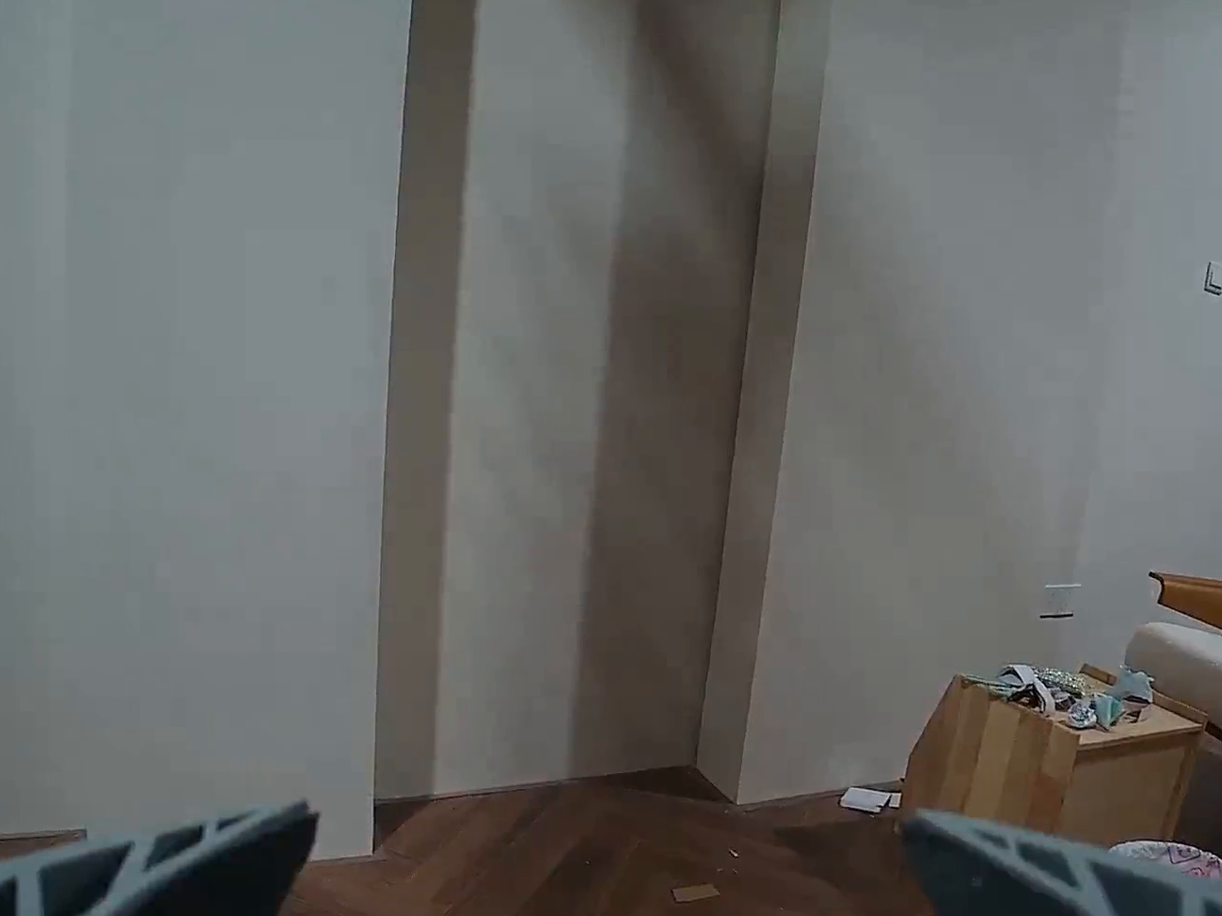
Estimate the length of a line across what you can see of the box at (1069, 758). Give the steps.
Physical span ~ 51.6 cm
Edge pixels: (922, 734), (1188, 779)
Apparent span = sqrt((1188 - 922)**2 + (779 - 734)**2) = 270 px
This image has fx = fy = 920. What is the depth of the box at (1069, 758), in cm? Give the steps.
Depth = focal length * physical span / apparent span = 920 * 51.6 / 270 = 175.8 cm
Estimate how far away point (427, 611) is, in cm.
181.6
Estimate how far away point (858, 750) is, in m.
2.13
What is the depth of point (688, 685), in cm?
211.6
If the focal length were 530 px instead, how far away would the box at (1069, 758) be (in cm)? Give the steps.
Depth = focal length * physical span / apparent span = 530 * 51.6 / 270 = 101.3 cm
